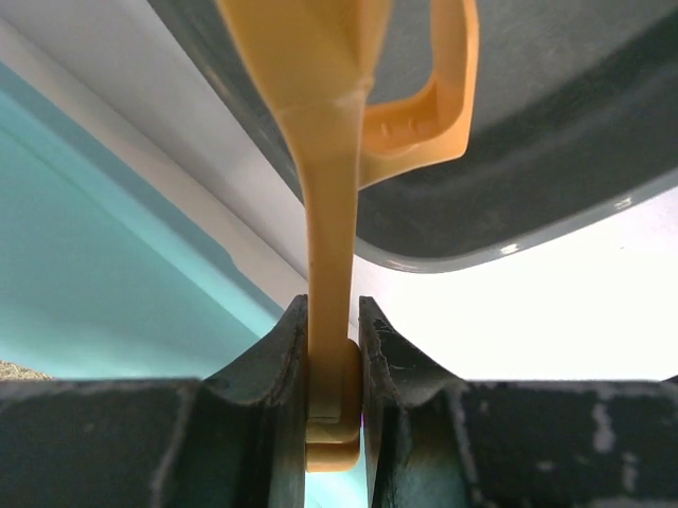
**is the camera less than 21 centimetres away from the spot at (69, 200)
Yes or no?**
Yes.

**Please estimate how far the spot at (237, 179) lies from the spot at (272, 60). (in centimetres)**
Approx. 18.4 centimetres.

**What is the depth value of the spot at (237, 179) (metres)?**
Approx. 0.244 metres.

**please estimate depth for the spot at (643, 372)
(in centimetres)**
Approx. 27.6 centimetres.

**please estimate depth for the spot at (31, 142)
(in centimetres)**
Approx. 15.3 centimetres.

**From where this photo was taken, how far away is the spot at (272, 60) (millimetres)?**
Approx. 68 millimetres.

